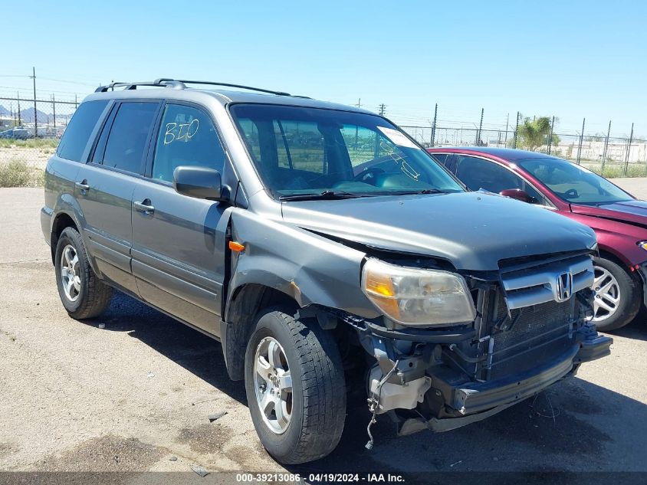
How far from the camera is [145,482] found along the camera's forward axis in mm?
3063

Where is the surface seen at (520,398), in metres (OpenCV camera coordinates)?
(0.96, 0.76, 2.94)

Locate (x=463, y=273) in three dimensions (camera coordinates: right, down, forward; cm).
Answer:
(64, 14, 276)

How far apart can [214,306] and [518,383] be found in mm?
1816

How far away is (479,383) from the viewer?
278cm

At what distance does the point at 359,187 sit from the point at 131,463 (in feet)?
6.81

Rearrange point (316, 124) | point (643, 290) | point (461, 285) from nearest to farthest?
point (461, 285), point (316, 124), point (643, 290)

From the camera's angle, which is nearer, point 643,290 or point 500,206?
point 500,206

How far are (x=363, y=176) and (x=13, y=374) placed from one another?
2.87 m

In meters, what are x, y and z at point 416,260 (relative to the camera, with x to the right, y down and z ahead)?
(0.44, 0.08, 2.82)

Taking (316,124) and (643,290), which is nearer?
(316,124)

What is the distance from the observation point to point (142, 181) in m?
4.34

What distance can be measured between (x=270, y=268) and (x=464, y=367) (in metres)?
1.10

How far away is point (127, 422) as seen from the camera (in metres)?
3.69

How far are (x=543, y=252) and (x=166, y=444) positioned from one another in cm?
233

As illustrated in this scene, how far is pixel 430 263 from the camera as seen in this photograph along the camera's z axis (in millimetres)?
2802

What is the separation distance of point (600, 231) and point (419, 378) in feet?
12.3

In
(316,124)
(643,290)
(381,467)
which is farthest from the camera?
(643,290)

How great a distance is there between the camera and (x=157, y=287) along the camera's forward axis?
14.0ft

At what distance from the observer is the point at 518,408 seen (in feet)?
13.3

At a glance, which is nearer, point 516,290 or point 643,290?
point 516,290

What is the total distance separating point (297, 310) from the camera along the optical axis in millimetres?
3133

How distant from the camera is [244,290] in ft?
11.3
